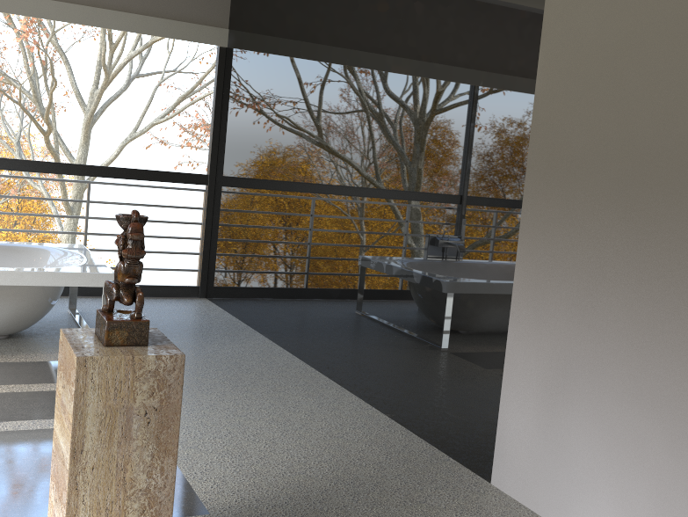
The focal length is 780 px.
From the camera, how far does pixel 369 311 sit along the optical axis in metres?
4.24

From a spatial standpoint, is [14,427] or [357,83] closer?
[14,427]

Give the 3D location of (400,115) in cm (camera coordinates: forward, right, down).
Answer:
(402, 29, -74)

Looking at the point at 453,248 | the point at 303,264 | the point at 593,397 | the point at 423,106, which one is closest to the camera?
the point at 593,397

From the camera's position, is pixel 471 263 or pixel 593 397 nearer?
pixel 593 397

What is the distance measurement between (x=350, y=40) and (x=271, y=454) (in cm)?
245

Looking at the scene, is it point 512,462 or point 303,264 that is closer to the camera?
point 512,462

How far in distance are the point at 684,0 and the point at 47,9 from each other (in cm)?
489

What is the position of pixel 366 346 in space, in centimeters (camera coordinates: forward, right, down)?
(426, 12, 48)

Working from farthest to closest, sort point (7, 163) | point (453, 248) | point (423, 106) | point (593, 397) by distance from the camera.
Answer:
point (7, 163) > point (423, 106) > point (453, 248) > point (593, 397)

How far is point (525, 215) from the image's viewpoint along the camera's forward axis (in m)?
3.15

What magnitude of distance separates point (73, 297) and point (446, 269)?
3.27 m

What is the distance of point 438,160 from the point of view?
3.70 m

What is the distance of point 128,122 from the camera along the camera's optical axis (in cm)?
806

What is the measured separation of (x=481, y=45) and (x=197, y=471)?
2.17 metres

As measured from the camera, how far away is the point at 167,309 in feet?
20.2

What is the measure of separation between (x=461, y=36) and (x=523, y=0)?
42 cm

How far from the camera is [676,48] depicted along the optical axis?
253 cm

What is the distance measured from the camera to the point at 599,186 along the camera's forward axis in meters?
2.81

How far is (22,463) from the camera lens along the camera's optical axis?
298cm

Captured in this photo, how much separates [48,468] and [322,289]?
84.4 inches

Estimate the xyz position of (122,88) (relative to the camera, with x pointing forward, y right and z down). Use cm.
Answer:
(1978, -574, -440)

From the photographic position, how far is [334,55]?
4723 mm
